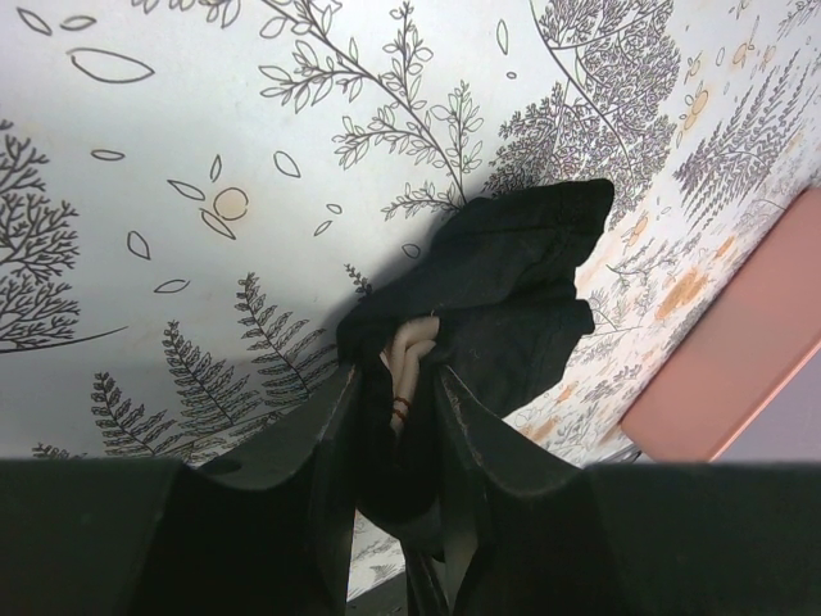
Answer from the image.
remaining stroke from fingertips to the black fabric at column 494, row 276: 24 mm
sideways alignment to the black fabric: right 29 mm
